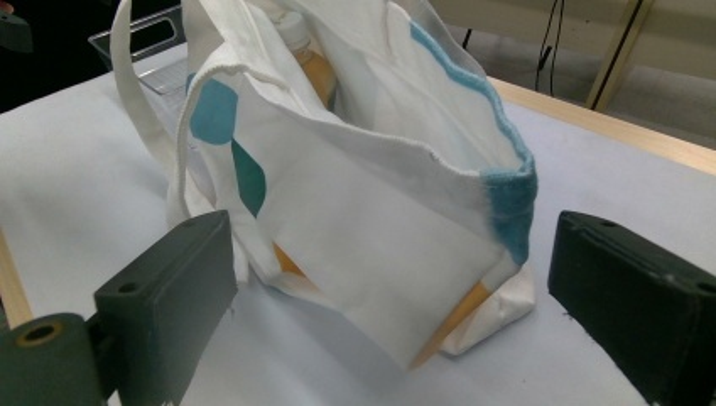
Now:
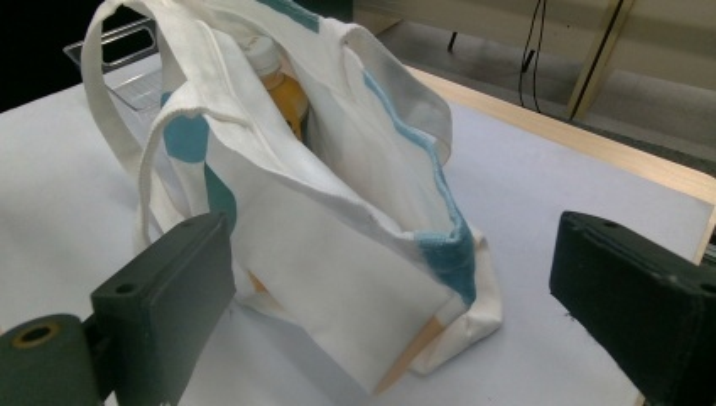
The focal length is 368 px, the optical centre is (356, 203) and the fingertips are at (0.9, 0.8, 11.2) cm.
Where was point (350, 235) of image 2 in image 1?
[390, 197]
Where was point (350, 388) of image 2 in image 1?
[379, 368]
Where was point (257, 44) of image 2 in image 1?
[287, 18]
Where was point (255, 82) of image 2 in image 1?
[287, 52]
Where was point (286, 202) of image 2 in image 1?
[320, 170]
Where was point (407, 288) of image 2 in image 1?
[452, 249]
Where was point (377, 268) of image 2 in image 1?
[417, 234]
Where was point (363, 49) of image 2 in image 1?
[408, 5]
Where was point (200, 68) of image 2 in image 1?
[236, 33]
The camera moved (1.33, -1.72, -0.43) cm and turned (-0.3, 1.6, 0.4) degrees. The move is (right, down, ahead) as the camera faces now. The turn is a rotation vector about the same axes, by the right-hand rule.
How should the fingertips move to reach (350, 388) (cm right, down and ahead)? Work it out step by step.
Same point in image 1: (379, 368)
Lens distortion: small
Without the rotation = (379, 368) rotated by (0.3, -1.6, -0.4) degrees = (370, 365)
Disparity in y = 365 - 388 = -23 px
Pixels from centre = 365 - 203 = 162 px
Depth = (focal length * move down - pixels from centre * move ahead) / disparity = (368 * (-1.72) - 162 * (-0.43)) / (-23) = (-632.96 - (-69.66)) / (-23) = -563.3 / (-23) = 24.5 cm
Right of the camera = (x - centre x) * depth / focal length = (350 - 356) * 24.5 / 368 = -0.4 cm
Down from the camera = (y - centre y) * depth / focal length = (388 - 203) * 24.5 / 368 = 12.3 cm
Offset = (right, down, depth) - fingertips = (-0.4, 12.3, 24.5) - (0.9, 0.8, 11.2) = (-1.3, 11.5, 13.3) cm
If I closed now, would that point be between the fingertips? no
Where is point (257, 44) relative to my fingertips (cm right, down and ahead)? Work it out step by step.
Same point in image 1: (287, 18)
Lens distortion: small
Without the rotation = (287, 18) rotated by (0.3, -1.6, -0.4) degrees = (275, 15)
Disparity in y = 15 - 44 = -29 px
Pixels from centre = 15 - 203 = -188 px
Depth = (focal length * move down - pixels from centre * move ahead) / disparity = (368 * (-1.72) - (-188) * (-0.43)) / (-29) = (-632.96 - 80.84) / (-29) = -713.8 / (-29) = 24.6 cm
Right of the camera = (x - centre x) * depth / focal length = (257 - 356) * 24.6 / 368 = -6.6 cm
Down from the camera = (y - centre y) * depth / focal length = (44 - 203) * 24.6 / 368 = -10.6 cm
Offset = (right, down, depth) - fingertips = (-6.6, -10.6, 24.6) - (0.9, 0.8, 11.2) = (-7.5, -11.4, 13.4) cm
If I closed now, would that point be between the fingertips? no
